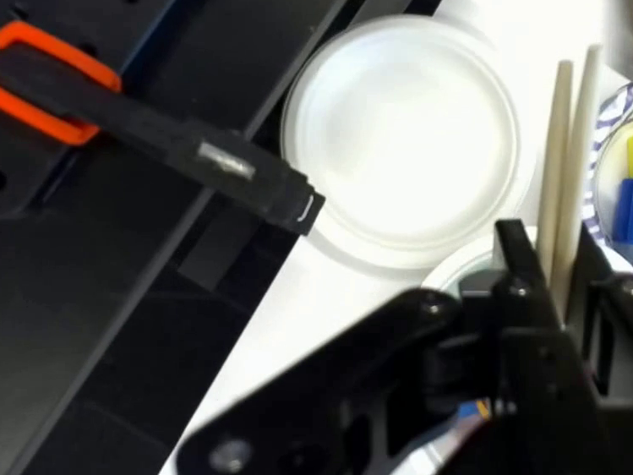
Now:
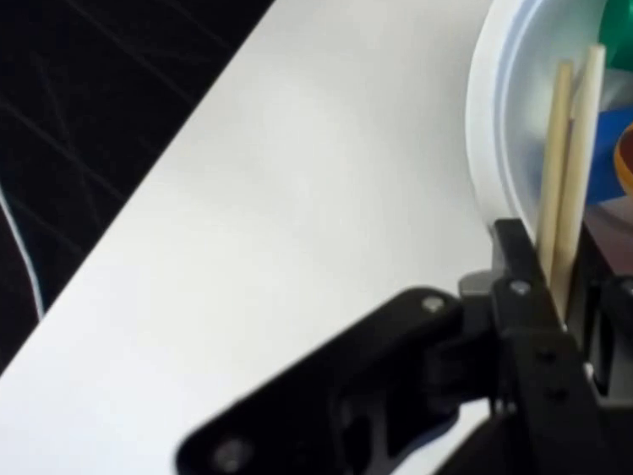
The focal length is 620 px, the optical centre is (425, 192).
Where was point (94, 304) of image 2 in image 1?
out of view
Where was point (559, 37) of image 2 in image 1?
hidden
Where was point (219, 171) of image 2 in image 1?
hidden
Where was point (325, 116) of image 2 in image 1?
hidden
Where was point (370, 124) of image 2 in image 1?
hidden
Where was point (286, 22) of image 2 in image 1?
[267, 314]
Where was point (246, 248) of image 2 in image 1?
hidden
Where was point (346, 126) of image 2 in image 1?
hidden
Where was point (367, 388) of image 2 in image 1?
on the gripper
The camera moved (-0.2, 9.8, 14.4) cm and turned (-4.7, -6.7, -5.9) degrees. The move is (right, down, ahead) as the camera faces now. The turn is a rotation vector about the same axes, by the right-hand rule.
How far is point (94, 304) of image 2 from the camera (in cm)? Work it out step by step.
Same point in image 1: out of view, so can't triangulate
Depth ~ 23.6 cm
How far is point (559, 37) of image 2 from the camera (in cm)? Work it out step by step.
Same point in image 1: hidden, so can't triangulate
Depth ~ 20.7 cm
